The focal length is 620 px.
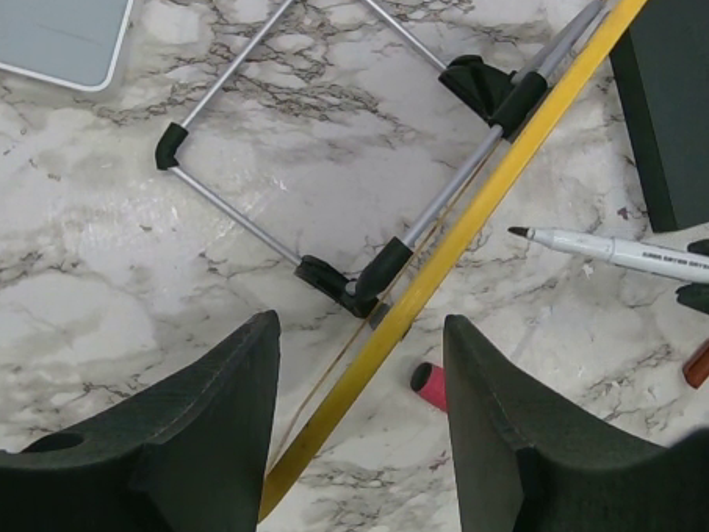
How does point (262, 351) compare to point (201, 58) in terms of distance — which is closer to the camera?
point (262, 351)

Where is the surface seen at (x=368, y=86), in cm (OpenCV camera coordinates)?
(0.8, -10.7, 36.2)

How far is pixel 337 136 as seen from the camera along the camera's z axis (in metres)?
0.359

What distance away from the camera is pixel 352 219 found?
360 mm

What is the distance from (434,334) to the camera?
369mm

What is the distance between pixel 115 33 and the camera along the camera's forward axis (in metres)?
0.324

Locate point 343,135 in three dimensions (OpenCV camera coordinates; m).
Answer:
(-0.006, -0.077, 0.359)

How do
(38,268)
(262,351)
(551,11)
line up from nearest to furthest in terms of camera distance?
(262,351), (38,268), (551,11)

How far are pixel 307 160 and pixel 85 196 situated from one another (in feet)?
0.398

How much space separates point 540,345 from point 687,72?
0.196 metres

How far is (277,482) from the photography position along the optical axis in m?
0.146

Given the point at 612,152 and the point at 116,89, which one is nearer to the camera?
the point at 116,89

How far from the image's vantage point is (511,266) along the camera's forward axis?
37.7 cm

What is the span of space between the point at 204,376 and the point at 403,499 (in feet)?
0.961

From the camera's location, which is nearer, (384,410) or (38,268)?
(38,268)

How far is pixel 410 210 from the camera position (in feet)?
1.202

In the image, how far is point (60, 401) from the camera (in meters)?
0.333

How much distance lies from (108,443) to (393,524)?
322 mm

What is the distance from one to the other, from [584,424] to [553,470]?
30mm

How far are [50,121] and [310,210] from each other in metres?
0.146

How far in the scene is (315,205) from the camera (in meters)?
0.356

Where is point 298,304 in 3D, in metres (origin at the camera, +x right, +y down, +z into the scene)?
(-0.032, 0.022, 0.354)

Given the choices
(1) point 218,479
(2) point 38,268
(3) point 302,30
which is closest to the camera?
(1) point 218,479
